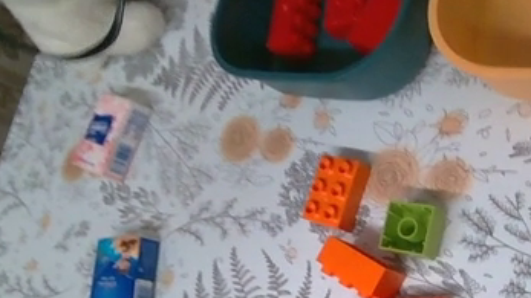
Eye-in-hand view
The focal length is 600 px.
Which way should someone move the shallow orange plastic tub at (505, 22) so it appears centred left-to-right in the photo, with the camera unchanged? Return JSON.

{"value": "left"}

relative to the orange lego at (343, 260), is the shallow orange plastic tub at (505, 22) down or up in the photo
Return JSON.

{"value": "up"}

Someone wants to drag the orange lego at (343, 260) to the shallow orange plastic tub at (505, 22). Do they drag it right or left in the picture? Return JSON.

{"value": "right"}

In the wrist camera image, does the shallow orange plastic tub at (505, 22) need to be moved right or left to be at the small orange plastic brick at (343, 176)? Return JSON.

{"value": "left"}

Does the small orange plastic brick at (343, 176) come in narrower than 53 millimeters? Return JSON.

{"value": true}

